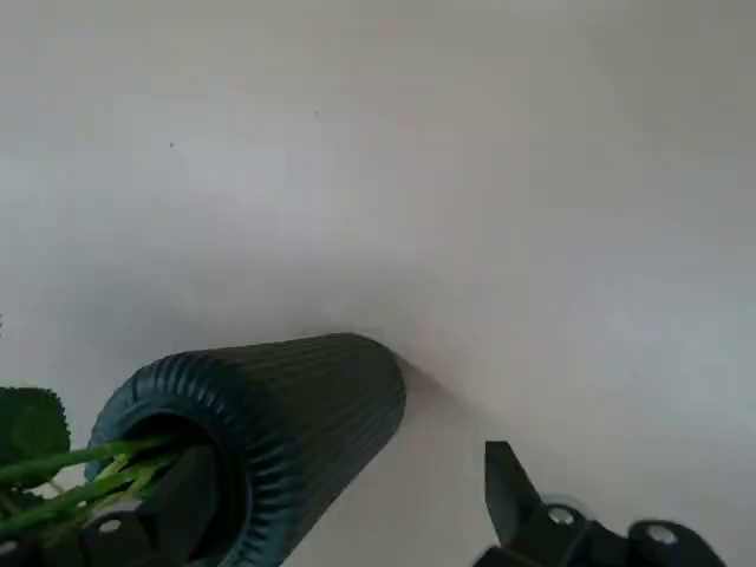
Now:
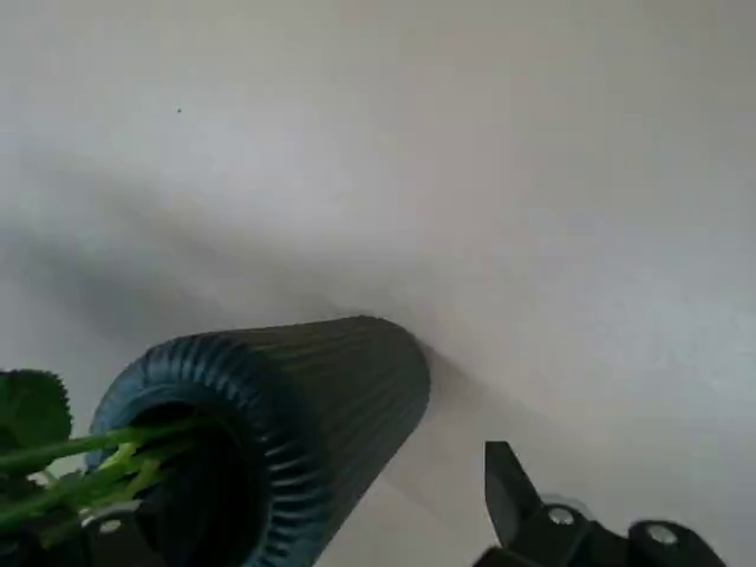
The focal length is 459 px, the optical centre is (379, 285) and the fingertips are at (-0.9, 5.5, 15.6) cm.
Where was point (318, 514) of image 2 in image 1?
[292, 515]
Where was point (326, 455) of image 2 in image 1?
[302, 464]
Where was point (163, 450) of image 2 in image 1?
[155, 460]
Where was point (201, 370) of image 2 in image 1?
[181, 387]
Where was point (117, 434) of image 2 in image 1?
[112, 446]
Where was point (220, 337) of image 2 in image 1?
[199, 355]
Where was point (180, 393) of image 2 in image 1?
[163, 408]
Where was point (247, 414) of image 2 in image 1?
[230, 425]
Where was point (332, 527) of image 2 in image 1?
[304, 526]
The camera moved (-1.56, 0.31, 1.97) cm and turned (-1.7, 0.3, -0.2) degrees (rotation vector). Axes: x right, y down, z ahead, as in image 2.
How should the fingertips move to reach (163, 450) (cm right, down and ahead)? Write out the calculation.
Same point in image 1: (155, 460)
Lens distortion: small, but the shift is too small to rely on once the turn is undone
Depth ≈ 14.9 cm
Right of the camera = (x - centre x) · depth / focal length = (163 - 379) · 14.9 / 459 = -7.0 cm
Down from the camera = (y - centre y) · depth / focal length = (450 - 285) · 14.9 / 459 = 5.4 cm
From the fingertips = (right, down, depth) - fingertips = (-7.0, 5.4, 14.9) - (-0.9, 5.5, 15.6) = (-6.1, -0.1, -0.7) cm
Between the fingers? no
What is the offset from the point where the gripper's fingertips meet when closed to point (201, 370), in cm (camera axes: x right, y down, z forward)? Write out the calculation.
Same point in image 1: (181, 387)
Lens distortion: small
Without the rotation = (181, 387) rotated by (1.7, -0.3, 0.2) degrees = (179, 372)
Parallax in x = 179 - 201 = -22 px
Pixels from centre = 179 - 379 = -200 px
Depth = (focal length · move right - pixels from centre · move ahead) / parallax = (459 · (-1.56) - (-200) · 1.97) / (-22) = (-716.04 - (-394)) / (-22) = -322.04 / (-22) = 14.6 cm
Right of the camera = (x - centre x) · depth / focal length = (201 - 379) · 14.6 / 459 = -5.7 cm
Down from the camera = (y - centre y) · depth / focal length = (370 - 285) · 14.6 / 459 = 2.7 cm
From the fingertips = (right, down, depth) - fingertips = (-5.7, 2.7, 14.6) - (-0.9, 5.5, 15.6) = (-4.8, -2.8, -1.0) cm
Between the fingers? no
